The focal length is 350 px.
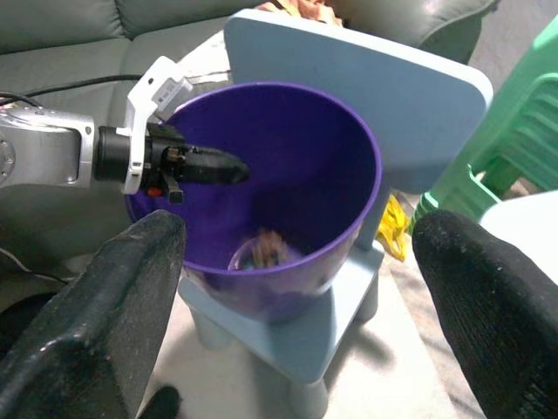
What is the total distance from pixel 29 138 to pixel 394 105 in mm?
383

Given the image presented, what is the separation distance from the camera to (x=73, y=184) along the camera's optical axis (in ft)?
0.904

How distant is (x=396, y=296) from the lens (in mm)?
893

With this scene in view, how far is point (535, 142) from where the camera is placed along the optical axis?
1.979ft

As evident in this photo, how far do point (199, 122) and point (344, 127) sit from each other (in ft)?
0.629

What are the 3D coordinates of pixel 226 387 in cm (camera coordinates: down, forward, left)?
(42.2, 82.2, 11.4)

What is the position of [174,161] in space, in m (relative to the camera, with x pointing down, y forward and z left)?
(-0.037, 0.308, 0.087)

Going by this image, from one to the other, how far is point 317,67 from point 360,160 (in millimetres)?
148

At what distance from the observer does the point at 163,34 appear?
36.26 inches

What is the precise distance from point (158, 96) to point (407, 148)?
0.325m

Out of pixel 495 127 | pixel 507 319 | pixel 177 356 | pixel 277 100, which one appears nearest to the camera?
pixel 507 319

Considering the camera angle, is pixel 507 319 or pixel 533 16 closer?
pixel 507 319

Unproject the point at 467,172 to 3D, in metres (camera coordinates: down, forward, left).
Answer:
(-0.066, 0.736, -0.399)

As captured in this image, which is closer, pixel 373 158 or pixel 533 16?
pixel 373 158

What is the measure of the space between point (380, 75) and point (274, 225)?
33.4 cm

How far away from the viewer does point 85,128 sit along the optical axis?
266mm

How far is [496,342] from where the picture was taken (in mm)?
67

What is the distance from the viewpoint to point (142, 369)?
0.073 meters

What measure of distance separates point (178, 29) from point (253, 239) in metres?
0.615

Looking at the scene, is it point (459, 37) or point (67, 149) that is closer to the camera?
point (67, 149)

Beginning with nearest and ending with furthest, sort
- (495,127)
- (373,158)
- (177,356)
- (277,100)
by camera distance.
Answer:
(373,158) → (277,100) → (495,127) → (177,356)

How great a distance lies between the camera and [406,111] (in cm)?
44.0

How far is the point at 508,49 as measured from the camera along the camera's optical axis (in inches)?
39.20
